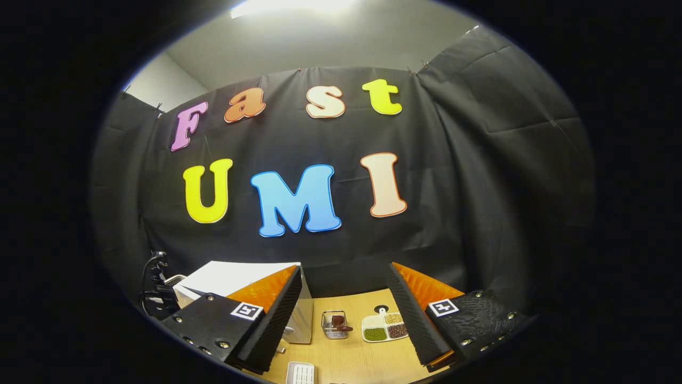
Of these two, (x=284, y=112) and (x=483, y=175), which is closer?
(x=483, y=175)

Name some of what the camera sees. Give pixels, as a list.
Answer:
- wooden table [351, 357]
- small wire basket [334, 325]

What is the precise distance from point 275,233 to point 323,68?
1.011 metres

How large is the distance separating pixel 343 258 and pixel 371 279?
0.170 m

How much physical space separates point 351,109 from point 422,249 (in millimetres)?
810

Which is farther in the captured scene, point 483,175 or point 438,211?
point 438,211

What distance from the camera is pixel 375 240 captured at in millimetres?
677

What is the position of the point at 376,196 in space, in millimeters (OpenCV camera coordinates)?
(143, 5, 692)

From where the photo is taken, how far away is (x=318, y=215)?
0.660m

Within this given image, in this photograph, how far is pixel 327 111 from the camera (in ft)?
2.263

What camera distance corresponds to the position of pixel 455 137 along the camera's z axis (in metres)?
0.621

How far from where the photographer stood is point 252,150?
626 millimetres

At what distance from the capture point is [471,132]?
1.769 feet

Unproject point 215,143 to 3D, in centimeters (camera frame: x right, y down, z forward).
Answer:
(-58.6, -27.5, 59.0)

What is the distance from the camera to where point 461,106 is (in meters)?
0.533

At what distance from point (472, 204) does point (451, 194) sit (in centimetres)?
12.0

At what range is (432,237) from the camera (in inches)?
26.86

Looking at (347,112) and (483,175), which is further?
(347,112)
